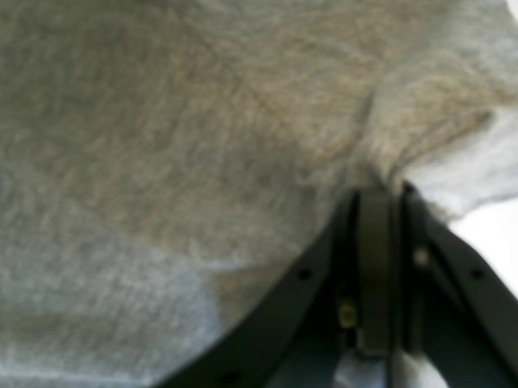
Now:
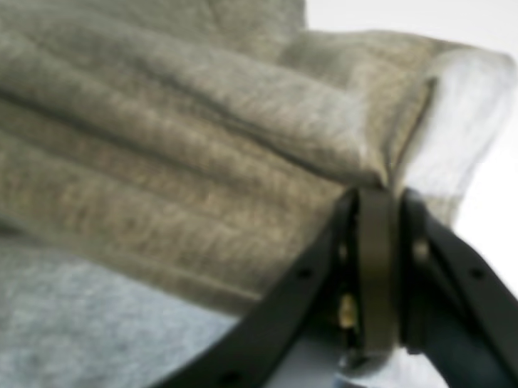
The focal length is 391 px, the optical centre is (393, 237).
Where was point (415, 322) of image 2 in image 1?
on the gripper
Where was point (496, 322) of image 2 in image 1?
on the gripper
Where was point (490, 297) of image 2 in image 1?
on the gripper
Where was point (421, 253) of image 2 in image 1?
on the gripper
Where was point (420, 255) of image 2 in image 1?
on the gripper
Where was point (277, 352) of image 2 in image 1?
on the gripper
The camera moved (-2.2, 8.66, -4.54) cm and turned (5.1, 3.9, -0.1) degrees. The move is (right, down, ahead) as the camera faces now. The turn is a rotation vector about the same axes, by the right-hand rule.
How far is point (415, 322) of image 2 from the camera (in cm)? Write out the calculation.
In image 1: it moves with the camera, so can't triangulate
Depth by eye ≈ 9.9 cm
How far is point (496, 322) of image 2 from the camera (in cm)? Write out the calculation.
In image 1: it moves with the camera, so can't triangulate
Depth by eye ≈ 7.1 cm
